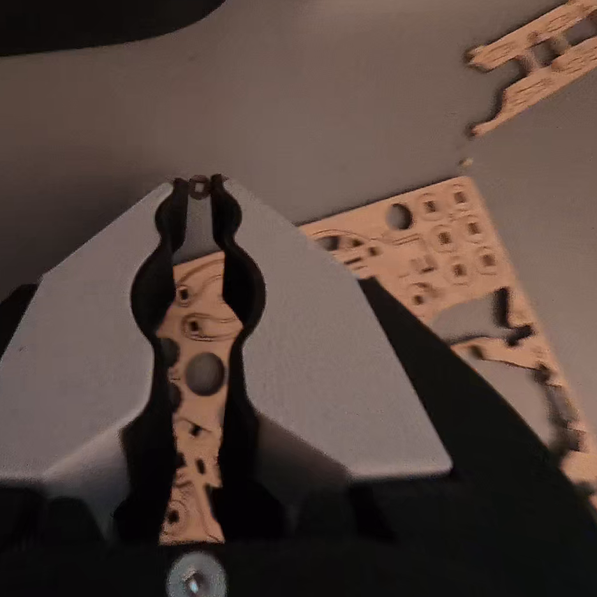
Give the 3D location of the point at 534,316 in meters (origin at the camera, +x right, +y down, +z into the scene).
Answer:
(0.077, 0.003, 0.198)

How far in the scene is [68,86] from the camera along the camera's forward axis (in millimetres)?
157

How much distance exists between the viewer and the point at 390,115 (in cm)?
19.3

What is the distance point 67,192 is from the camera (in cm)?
15.5

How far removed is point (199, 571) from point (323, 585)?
0.48 inches

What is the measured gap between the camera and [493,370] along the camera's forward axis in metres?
0.20

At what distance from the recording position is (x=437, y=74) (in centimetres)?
20.1

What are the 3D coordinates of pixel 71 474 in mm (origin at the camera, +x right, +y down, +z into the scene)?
(-29, 22, 64)

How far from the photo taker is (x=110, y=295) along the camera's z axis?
0.289 ft

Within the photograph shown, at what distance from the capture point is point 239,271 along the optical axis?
0.10 meters

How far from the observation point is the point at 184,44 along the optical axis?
0.561ft

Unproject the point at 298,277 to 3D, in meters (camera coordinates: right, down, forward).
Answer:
(-0.001, -0.005, 0.099)

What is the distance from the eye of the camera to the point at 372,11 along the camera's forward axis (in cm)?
19.5
